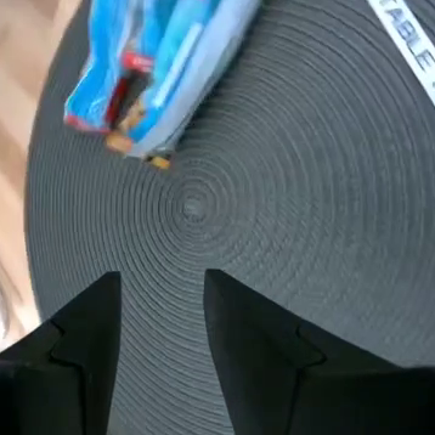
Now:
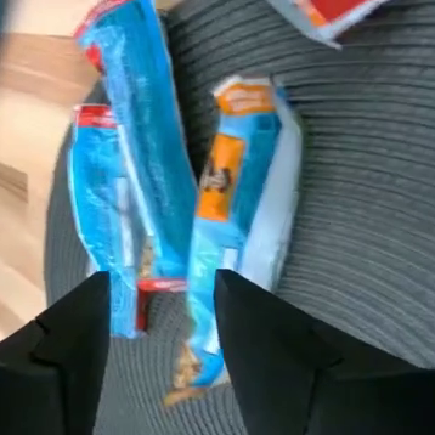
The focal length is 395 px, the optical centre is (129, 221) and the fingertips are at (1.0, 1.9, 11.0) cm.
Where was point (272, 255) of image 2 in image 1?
[225, 43]
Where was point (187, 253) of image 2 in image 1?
[164, 31]
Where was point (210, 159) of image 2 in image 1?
out of view
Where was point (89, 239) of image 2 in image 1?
[97, 28]
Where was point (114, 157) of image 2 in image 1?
out of view
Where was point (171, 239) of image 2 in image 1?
[159, 16]
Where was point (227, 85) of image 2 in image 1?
out of view
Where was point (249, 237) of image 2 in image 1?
[213, 18]
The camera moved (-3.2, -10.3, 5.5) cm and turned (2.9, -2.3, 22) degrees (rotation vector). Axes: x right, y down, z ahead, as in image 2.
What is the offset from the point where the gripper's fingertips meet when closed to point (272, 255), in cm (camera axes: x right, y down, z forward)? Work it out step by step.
In image 1: (225, 43)
Lens distortion: small
Corrected for the turn = (225, 43) rotated by (-2.9, 2.3, -22) degrees = (170, 40)
Disparity in y = 40 - 255 = -215 px
Pixels from centre = 40 - 221 = -181 px
Depth = (focal length * move down - pixels from centre * move ahead) / disparity = (395 * (-10.3) - (-181) * 5.5) / (-215) = (-4068.5 - (-995.5)) / (-215) = -3073 / (-215) = 14.3 cm
Right of the camera = (x - centre x) * depth / focal length = (272 - 129) * 14.3 / 395 = 5.2 cm
Down from the camera = (y - centre y) * depth / focal length = (255 - 221) * 14.3 / 395 = 1.2 cm
Offset = (right, down, depth) - fingertips = (5.2, 1.2, 14.3) - (1.0, 1.9, 11.0) = (4.2, -0.7, 3.3) cm
Would the fingertips close on that exact spot? no
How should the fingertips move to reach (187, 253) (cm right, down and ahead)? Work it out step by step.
In image 1: (164, 31)
Lens distortion: small
Corrected for the turn = (164, 31) rotated by (-2.9, 2.3, -22) degrees = (110, 52)
Disparity in y = 52 - 253 = -201 px
Pixels from centre = 52 - 221 = -169 px
Depth = (focal length * move down - pixels from centre * move ahead) / disparity = (395 * (-10.3) - (-169) * 5.5) / (-201) = (-4068.5 - (-929.5)) / (-201) = -3139 / (-201) = 15.6 cm
Right of the camera = (x - centre x) * depth / focal length = (187 - 129) * 15.6 / 395 = 2.3 cm
Down from the camera = (y - centre y) * depth / focal length = (253 - 221) * 15.6 / 395 = 1.3 cm
Offset = (right, down, depth) - fingertips = (2.3, 1.3, 15.6) - (1.0, 1.9, 11.0) = (1.3, -0.6, 4.6) cm
Would the fingertips close on that exact spot? no
